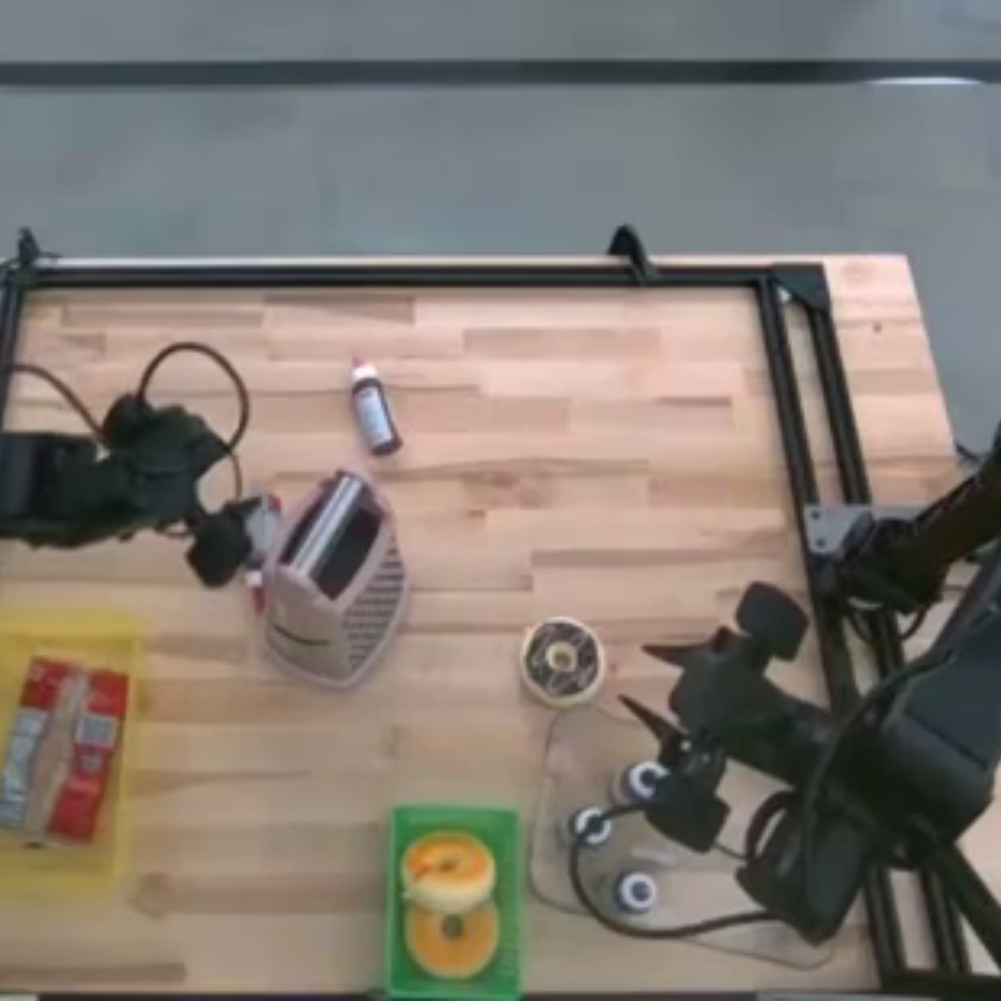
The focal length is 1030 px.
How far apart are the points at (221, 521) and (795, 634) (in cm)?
45.5
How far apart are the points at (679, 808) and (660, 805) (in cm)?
1.3
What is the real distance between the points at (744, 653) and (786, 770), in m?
0.086
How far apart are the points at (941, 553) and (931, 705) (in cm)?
30.1
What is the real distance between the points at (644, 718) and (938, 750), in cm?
22.5
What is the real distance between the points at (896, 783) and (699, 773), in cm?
16.4
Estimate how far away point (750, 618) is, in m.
0.719
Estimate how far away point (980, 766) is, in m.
0.558
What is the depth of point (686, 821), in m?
0.686
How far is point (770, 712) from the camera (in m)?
0.672
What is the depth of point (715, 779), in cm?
71.0
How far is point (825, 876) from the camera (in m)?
0.589
